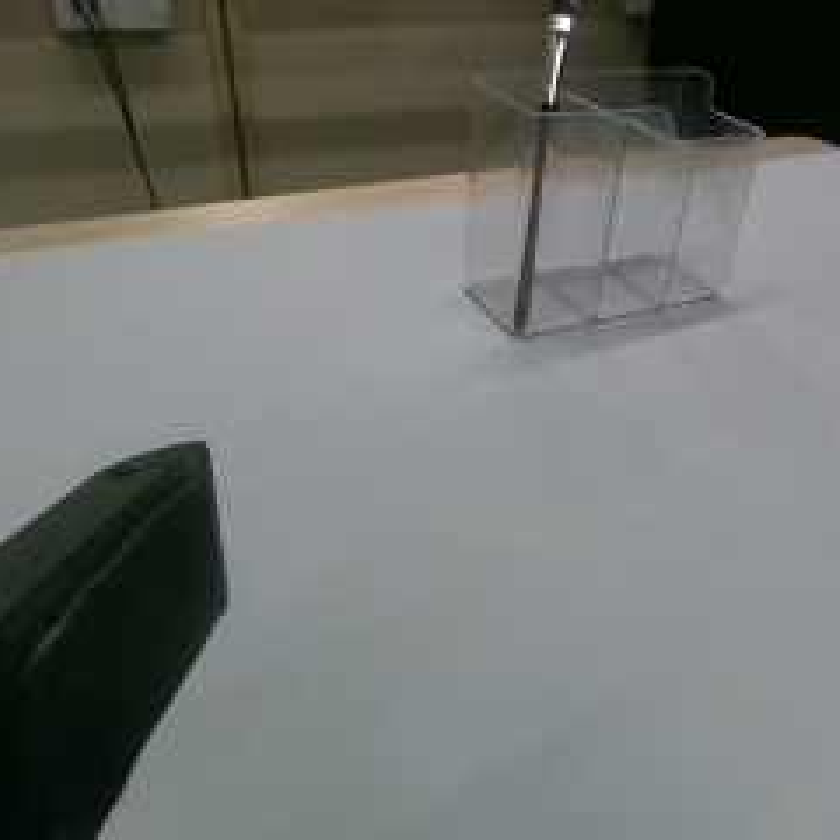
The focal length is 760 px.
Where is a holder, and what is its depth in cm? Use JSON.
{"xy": [642, 159], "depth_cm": 32.1}
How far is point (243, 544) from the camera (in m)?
0.24
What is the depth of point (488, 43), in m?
1.62
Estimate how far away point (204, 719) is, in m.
0.19
